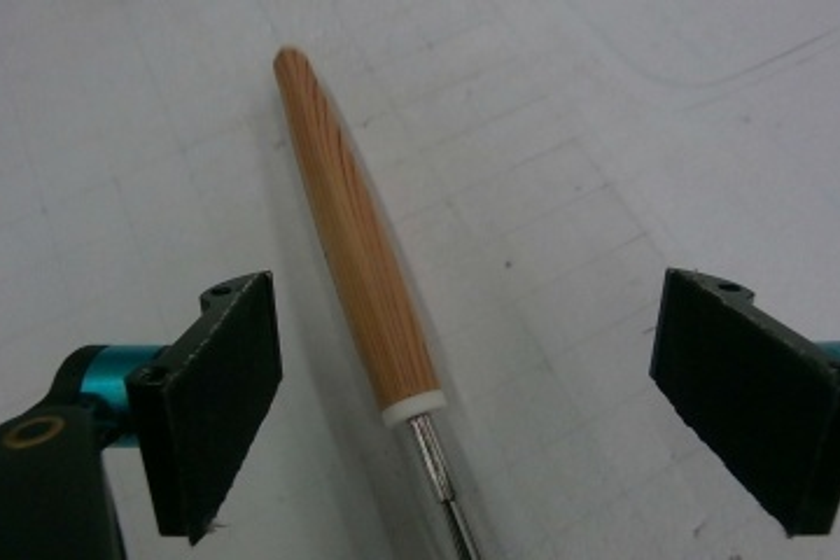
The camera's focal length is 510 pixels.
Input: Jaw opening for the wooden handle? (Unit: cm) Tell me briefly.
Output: Maybe 1.5 centimeters.
